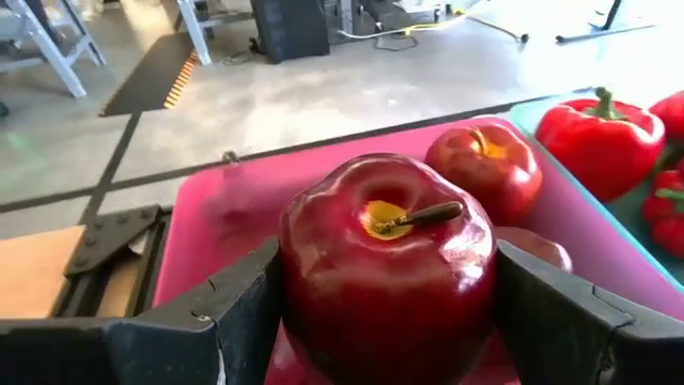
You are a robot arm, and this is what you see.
[request] How much distance separates the camera from the point at <543, 217> (inches)?
[reply] Depth: 8.5 inches.
[request] what is distance of the point at <465, 303> to the camera
(in inches)
[reply] Depth: 3.1 inches.
[request] Is the camera more than 6.9 inches away from the point at <335, 233>? True or false?
[reply] False
[request] Quick sanity check: the point at <255, 289> more than 1.6 inches out from the camera? True or false?
[reply] True
[request] I'm trying to tell which is farther from the camera, the point at <176, 185> or the point at <236, 90>.
[reply] The point at <236, 90> is the farther one.
[request] How far from the camera would you say the point at <153, 64> is (inches)?
[reply] Maybe 103.8 inches.
